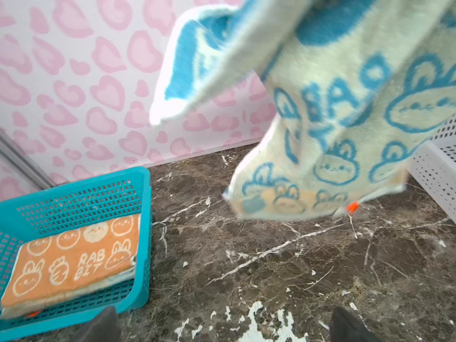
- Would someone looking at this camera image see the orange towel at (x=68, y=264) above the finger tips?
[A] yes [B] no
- [A]
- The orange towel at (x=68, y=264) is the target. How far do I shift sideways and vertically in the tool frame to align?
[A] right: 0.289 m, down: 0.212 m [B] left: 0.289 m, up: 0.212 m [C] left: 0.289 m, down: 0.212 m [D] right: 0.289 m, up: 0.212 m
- [C]
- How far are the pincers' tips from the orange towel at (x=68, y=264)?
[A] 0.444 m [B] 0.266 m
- [A]
